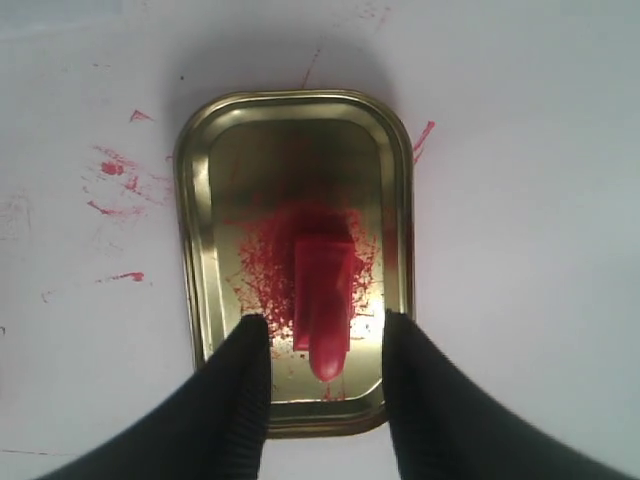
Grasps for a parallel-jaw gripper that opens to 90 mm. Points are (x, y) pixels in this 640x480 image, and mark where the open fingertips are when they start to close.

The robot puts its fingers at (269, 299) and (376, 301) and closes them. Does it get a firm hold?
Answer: Yes

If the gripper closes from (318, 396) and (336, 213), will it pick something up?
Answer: Yes

